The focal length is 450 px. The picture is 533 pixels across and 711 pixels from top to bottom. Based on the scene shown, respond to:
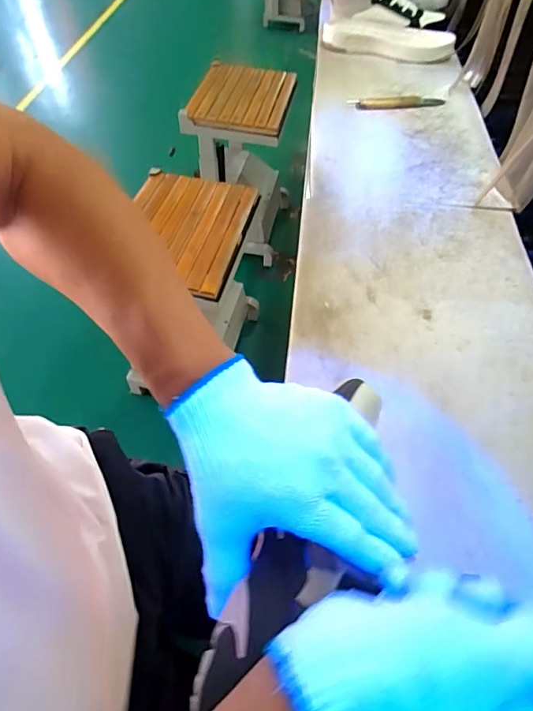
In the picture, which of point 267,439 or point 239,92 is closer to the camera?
point 267,439

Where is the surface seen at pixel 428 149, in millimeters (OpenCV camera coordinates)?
(271, -344, 732)

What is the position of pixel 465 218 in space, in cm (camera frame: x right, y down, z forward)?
(28.2, -19.5, 62.2)

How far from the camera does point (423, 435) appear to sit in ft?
1.422

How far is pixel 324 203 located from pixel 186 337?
0.429m

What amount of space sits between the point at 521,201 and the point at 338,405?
0.501 m

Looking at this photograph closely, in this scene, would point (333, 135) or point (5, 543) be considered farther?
point (333, 135)

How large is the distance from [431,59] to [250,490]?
3.433 ft

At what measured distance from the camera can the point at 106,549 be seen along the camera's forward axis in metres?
0.418

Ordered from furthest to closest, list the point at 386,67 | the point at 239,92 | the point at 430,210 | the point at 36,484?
the point at 239,92 > the point at 386,67 > the point at 430,210 > the point at 36,484

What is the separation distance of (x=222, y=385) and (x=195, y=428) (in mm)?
34

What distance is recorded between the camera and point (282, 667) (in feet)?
0.698

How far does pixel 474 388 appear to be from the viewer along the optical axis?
0.458 meters

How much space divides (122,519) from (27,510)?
184 mm

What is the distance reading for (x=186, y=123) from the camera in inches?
50.23

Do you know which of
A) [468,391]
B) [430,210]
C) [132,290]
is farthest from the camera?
[430,210]

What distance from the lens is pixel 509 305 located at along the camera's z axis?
0.525 m

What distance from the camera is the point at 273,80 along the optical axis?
1413 millimetres

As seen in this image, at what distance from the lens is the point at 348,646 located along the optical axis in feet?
0.673

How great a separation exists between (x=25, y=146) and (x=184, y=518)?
1.239 ft

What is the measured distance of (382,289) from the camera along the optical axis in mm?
547

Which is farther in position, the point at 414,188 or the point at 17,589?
the point at 414,188

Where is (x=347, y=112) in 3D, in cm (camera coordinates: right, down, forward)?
(14.9, -44.6, 80.4)
